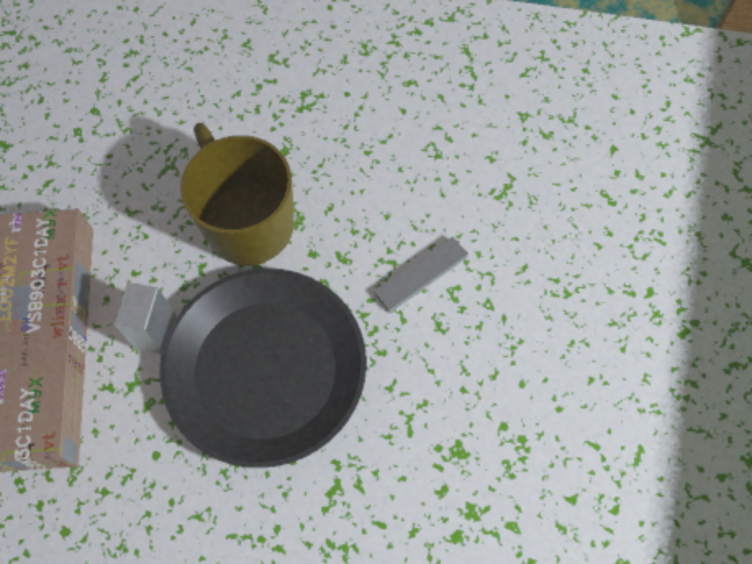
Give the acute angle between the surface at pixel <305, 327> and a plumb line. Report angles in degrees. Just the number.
89
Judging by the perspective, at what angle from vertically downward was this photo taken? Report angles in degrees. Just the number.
23
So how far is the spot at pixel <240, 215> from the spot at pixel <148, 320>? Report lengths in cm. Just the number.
12.3
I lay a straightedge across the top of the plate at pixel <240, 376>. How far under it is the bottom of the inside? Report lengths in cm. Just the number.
1.3
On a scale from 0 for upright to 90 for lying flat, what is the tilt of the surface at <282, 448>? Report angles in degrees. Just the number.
56
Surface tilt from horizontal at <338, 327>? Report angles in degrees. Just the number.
35
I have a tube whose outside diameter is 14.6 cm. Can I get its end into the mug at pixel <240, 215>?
No.
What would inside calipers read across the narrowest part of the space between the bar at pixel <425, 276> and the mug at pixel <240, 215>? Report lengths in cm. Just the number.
7.8
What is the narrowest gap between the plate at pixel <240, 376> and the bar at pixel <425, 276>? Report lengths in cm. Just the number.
2.6
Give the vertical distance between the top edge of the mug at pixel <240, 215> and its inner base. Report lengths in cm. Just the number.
5.7
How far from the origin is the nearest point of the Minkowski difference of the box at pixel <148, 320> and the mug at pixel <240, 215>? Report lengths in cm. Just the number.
5.1
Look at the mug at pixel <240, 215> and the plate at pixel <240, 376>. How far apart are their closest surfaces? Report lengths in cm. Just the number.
0.9
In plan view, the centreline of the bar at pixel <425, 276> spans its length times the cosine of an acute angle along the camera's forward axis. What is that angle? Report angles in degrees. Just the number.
54
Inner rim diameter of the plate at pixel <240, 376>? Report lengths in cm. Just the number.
13.8
